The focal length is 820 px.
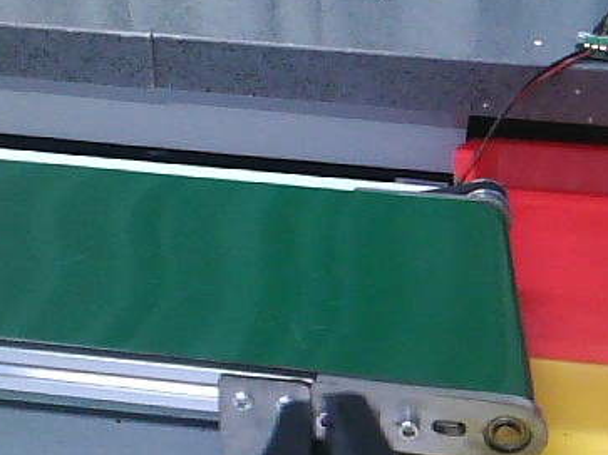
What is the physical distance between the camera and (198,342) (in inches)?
11.99

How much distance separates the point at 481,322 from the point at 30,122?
16.51 inches

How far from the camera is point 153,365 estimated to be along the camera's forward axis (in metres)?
0.297

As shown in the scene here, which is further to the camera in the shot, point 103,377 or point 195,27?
point 195,27

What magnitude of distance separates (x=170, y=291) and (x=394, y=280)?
93 mm

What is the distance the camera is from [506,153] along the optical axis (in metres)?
0.574

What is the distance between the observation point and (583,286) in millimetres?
470

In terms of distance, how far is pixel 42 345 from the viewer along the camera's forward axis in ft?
0.995

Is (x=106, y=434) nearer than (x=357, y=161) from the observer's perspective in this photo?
Yes

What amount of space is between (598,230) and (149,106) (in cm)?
32.0

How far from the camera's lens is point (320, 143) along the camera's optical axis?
59.5cm

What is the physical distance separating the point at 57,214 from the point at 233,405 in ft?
0.482

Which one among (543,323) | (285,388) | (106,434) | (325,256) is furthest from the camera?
(543,323)

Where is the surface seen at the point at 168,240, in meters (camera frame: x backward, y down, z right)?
(-0.371, 0.006, -0.061)

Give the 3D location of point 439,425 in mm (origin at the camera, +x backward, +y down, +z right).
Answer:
(-288, 70, 48)

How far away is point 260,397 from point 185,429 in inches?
1.65

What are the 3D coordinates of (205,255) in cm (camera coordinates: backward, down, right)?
(-36.0, 1.2, -4.3)

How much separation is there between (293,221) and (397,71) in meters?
0.202

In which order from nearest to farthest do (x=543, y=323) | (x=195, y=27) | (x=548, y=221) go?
1. (x=543, y=323)
2. (x=548, y=221)
3. (x=195, y=27)

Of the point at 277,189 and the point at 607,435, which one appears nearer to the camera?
the point at 607,435

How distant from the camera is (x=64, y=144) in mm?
626

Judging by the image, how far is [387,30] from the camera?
1.950 ft

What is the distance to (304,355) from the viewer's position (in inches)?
11.77
